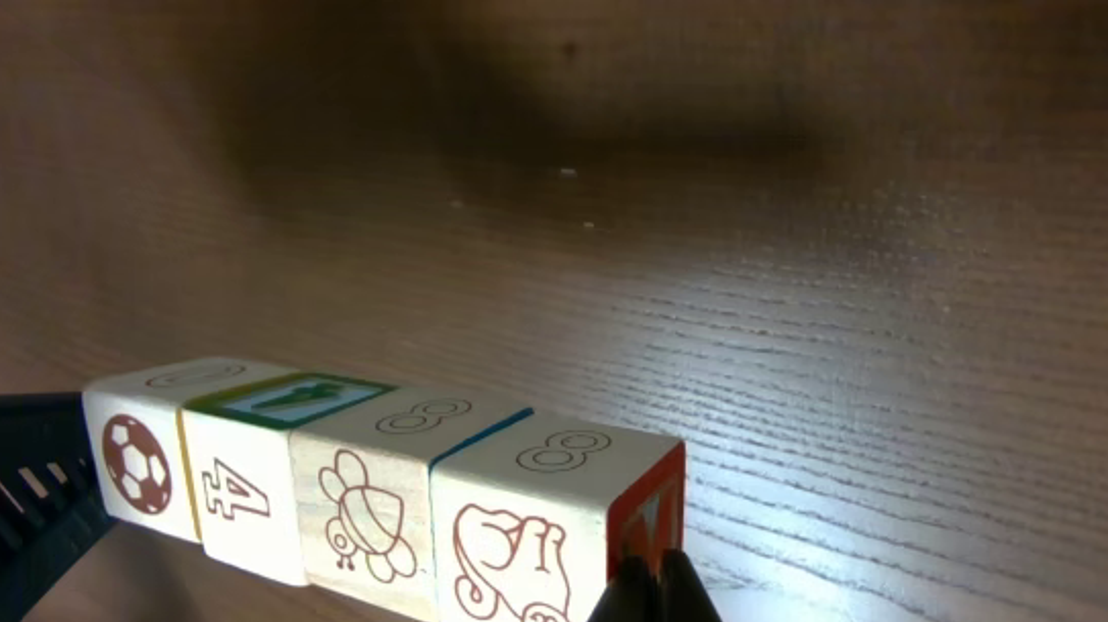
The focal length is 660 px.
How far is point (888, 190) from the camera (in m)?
0.170
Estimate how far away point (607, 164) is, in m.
0.198
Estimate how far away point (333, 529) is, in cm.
11.5
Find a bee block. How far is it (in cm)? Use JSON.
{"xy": [368, 451], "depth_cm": 11.0}
